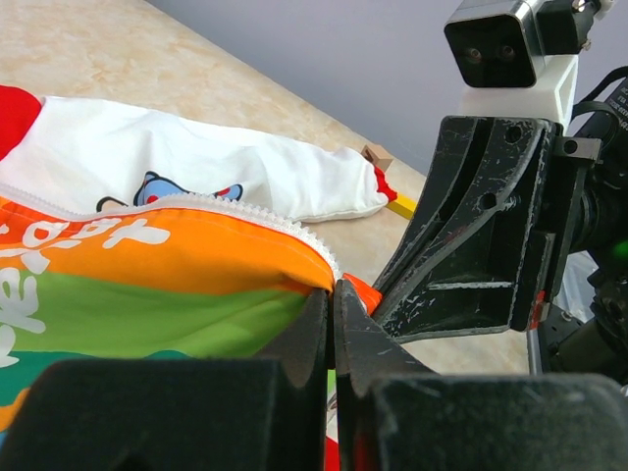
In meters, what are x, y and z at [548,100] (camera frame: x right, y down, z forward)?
(0.109, -0.063, 0.191)

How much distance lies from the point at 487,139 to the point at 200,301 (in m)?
0.151

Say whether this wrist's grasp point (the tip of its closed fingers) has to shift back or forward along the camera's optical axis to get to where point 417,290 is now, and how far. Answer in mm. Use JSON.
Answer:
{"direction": "forward", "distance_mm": 28}

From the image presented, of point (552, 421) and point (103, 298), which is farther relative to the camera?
point (103, 298)

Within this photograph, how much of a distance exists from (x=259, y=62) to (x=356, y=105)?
17.2cm

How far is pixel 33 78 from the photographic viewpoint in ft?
1.326

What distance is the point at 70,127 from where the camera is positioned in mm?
327

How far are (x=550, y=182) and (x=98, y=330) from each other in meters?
0.204

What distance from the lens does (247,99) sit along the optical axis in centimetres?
55.5

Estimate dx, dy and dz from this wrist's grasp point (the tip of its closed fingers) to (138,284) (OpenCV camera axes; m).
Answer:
(-0.069, -0.002, 0.003)

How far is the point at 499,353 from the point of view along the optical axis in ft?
1.314

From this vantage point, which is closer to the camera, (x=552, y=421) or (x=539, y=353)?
(x=552, y=421)

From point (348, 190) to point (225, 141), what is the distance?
0.136 meters

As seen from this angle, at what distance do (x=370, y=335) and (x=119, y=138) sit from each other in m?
0.318

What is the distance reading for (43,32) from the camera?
464 mm

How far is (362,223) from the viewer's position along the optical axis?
46.2 cm

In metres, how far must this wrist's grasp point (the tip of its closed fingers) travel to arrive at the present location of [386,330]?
0.037

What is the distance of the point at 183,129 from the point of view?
1.308 ft

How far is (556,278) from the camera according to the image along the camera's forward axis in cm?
19.8

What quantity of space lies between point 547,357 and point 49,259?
429 mm

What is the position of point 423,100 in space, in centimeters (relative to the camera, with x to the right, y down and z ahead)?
(16.3, -20.0, 62.1)

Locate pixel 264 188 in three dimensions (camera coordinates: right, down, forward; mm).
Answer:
(-45, -43, 392)

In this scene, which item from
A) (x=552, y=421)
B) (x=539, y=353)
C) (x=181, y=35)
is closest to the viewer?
(x=552, y=421)

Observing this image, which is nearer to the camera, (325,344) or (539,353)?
(325,344)

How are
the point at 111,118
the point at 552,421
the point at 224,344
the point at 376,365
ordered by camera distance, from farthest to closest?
the point at 111,118
the point at 224,344
the point at 376,365
the point at 552,421

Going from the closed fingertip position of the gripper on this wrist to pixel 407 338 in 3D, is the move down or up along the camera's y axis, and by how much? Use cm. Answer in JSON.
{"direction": "down", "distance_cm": 2.5}

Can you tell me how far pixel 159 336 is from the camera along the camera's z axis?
0.510 ft
